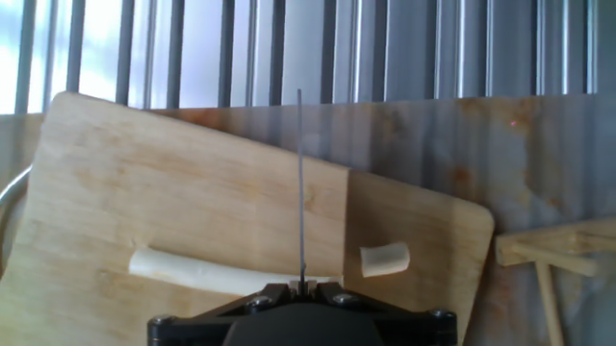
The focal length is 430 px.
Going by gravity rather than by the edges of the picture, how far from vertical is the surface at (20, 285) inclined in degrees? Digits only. 90
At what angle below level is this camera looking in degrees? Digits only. 87
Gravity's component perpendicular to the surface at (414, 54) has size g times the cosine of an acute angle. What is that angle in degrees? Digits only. 0
